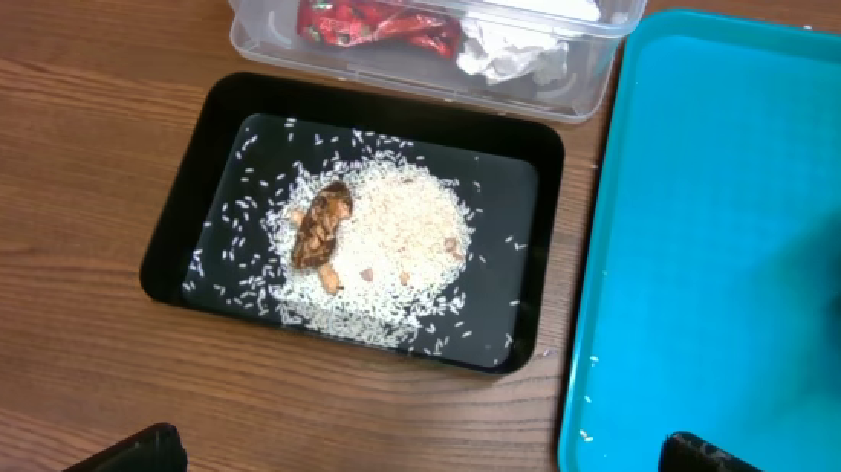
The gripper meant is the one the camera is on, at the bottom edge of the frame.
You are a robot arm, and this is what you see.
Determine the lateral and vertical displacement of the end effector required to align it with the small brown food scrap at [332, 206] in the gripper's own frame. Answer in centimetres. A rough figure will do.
7 cm to the left, 4 cm down
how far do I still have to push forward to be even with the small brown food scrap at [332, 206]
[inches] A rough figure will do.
11 in
